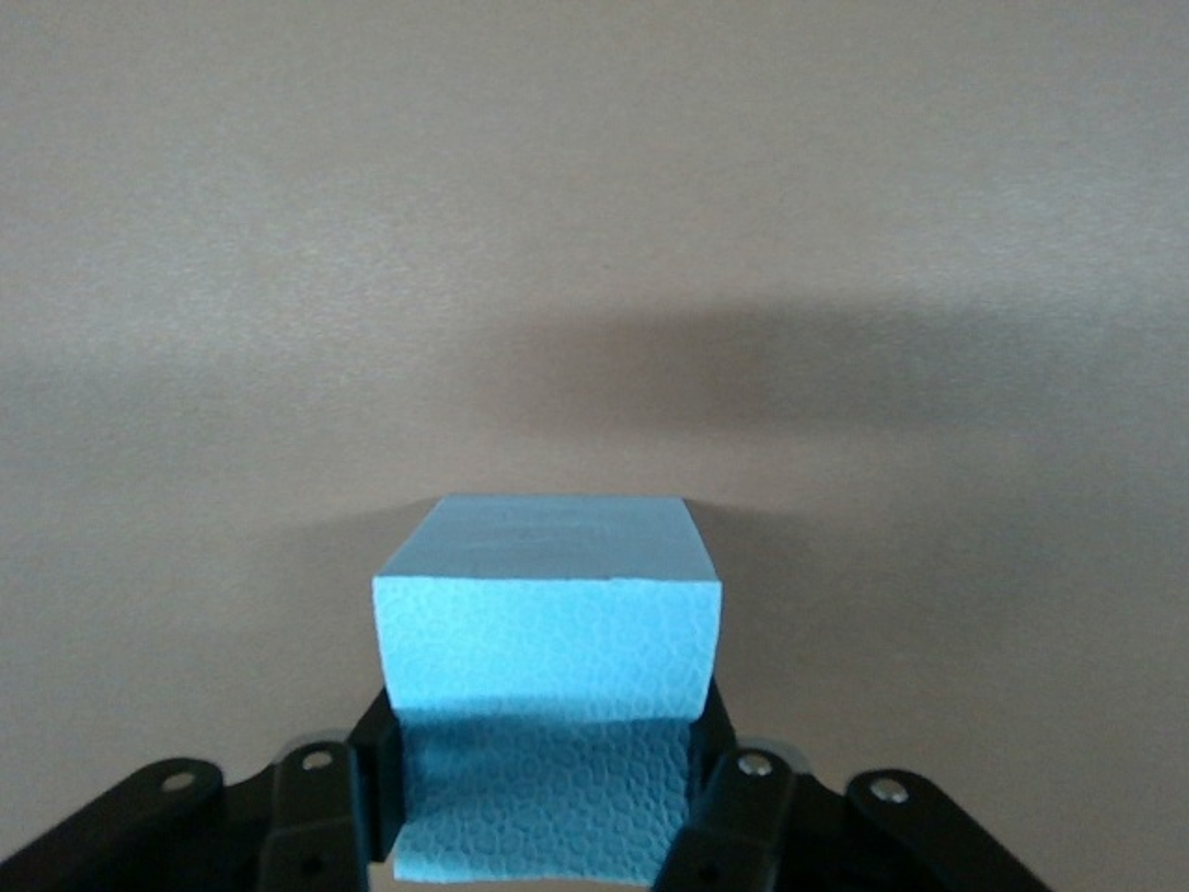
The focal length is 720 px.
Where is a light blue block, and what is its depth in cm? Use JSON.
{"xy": [547, 623], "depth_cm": 12.7}
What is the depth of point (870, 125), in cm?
16.4
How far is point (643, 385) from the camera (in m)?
0.17
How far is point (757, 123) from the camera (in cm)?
16.4
